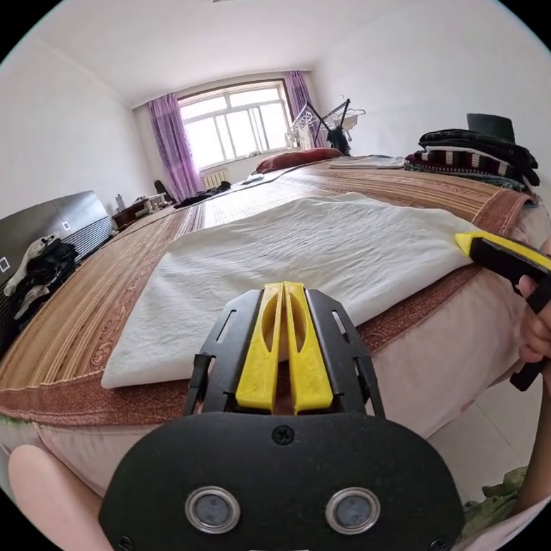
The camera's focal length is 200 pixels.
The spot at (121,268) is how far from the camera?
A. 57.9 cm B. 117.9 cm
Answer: A
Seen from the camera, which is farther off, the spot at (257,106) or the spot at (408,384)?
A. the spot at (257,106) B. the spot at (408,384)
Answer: A
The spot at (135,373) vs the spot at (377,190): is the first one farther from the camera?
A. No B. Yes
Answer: A
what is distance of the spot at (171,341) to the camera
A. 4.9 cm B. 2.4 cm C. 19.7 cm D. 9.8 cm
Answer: C
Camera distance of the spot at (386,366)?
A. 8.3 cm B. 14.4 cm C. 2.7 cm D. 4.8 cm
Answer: B
